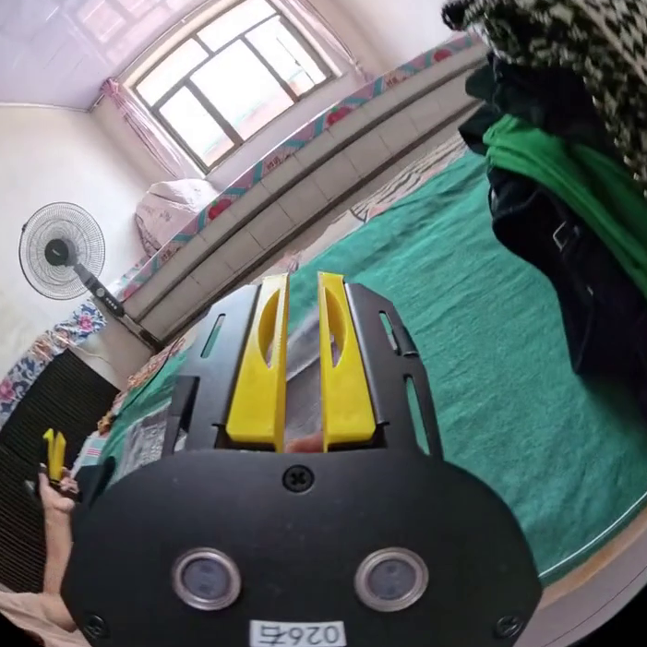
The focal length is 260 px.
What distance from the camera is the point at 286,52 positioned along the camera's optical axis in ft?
7.052

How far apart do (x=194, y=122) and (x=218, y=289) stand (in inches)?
106.51

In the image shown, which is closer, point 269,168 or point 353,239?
point 353,239

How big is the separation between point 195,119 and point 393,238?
11.481ft

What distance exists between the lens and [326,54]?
2.193m

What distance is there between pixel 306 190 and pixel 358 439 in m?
1.381

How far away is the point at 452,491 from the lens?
0.048 meters

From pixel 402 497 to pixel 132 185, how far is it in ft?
11.439

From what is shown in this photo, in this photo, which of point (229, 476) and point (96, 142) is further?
point (96, 142)

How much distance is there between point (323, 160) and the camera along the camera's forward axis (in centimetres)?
116.5

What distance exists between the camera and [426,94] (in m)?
1.036

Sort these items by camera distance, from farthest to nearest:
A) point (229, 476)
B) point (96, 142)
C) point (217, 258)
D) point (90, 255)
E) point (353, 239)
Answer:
1. point (96, 142)
2. point (217, 258)
3. point (90, 255)
4. point (353, 239)
5. point (229, 476)

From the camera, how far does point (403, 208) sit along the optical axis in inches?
22.95

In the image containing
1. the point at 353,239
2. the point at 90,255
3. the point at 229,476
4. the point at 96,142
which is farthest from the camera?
the point at 96,142

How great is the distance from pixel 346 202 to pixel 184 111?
293.5cm

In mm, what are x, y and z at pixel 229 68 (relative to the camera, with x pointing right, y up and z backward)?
(-1149, 3162, -2112)

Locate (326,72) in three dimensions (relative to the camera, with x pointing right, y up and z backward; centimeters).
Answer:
(10.8, 326.2, -241.0)

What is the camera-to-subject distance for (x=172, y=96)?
2.126 m

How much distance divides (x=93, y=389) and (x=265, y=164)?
1479 millimetres

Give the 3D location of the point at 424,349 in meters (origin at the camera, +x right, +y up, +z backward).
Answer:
(0.134, -0.036, -0.336)

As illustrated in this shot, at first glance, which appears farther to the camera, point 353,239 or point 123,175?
point 123,175

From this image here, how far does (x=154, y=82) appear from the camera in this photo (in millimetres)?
1937

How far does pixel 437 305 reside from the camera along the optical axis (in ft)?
1.211
